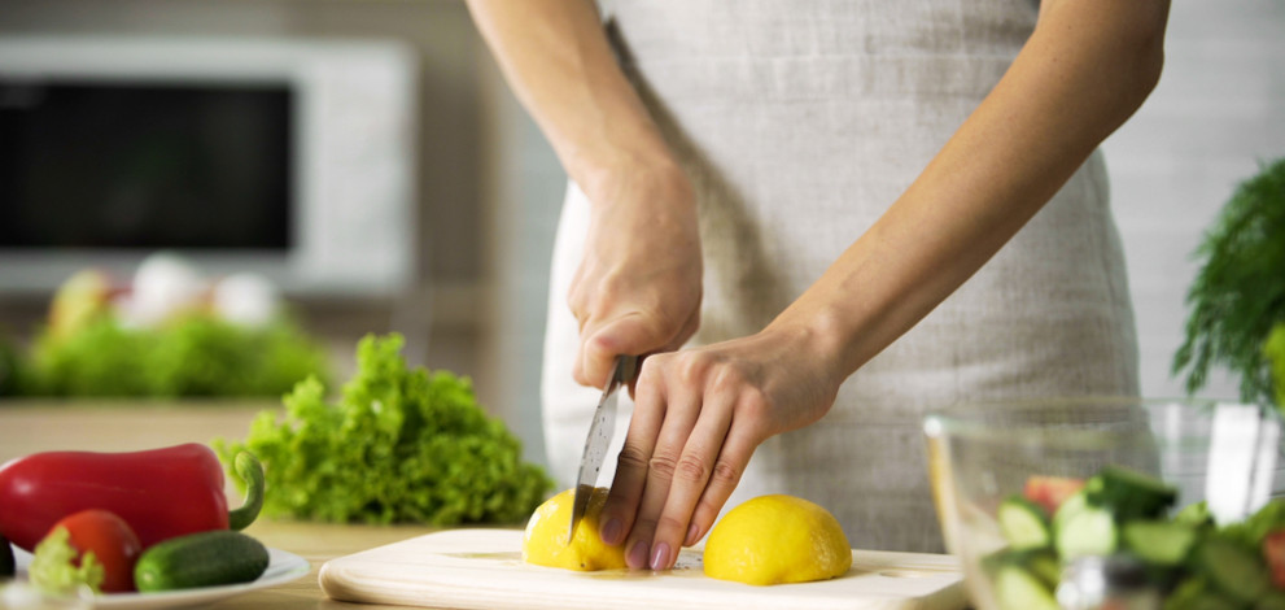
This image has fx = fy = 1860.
> open gripper how much for the lemon at pixel <777, 543> (cm)? Leave out the unit.
5.4
> What's the overall length of the bowl rim at pixel <1026, 431> (cm)? Leave out the unit.
18.1
> Give me the longest visible dimension of the tomato at pixel <105, 545>. (in cm) Leave out the unit.
5.3
> How far does the camera sit from the cucumber at pixel <200, 561> (cm)? Leave out the unit.
103.9
> Can you estimate how long the lemon at pixel <777, 543> is (cm)? Leave out the unit.
8.8
